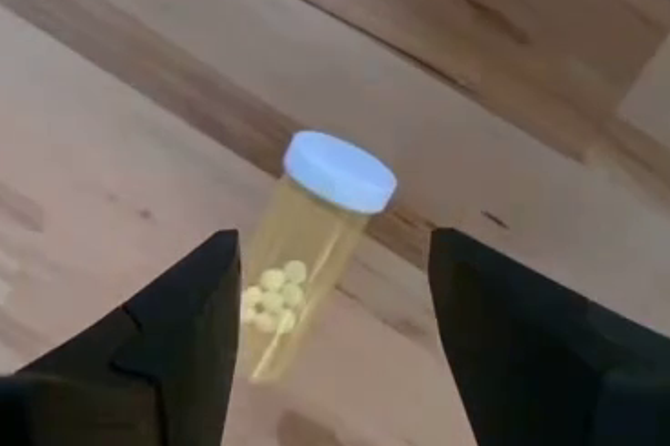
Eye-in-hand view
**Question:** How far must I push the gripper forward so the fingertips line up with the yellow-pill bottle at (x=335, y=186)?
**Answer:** Roughly 34 millimetres.

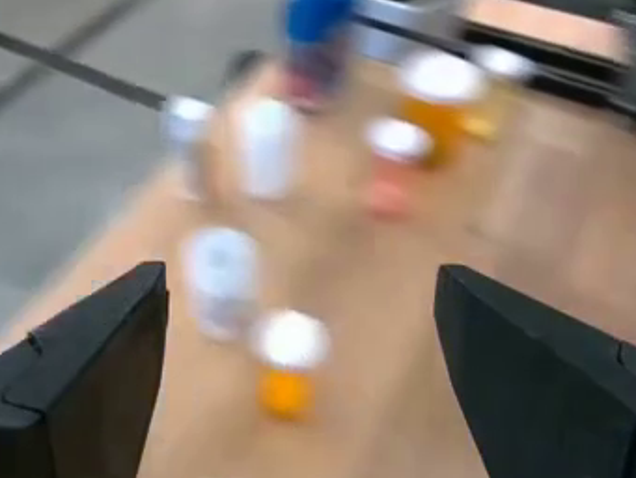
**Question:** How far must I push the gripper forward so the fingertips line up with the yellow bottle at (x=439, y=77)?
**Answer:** Roughly 279 millimetres.

